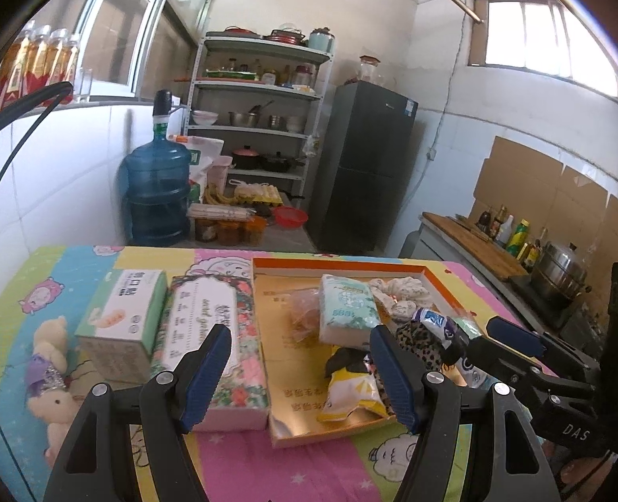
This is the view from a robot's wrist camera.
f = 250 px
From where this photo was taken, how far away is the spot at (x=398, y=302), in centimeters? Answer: Roughly 28.4 cm.
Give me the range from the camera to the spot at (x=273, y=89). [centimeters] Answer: Its depth is about 156.0 cm.
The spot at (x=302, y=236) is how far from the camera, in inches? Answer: 44.9 in.
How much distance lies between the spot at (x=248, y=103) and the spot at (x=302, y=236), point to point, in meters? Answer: I'd say 1.462 m.
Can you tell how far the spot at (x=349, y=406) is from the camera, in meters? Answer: Somewhere near 0.158 m.
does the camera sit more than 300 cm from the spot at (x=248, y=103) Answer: No
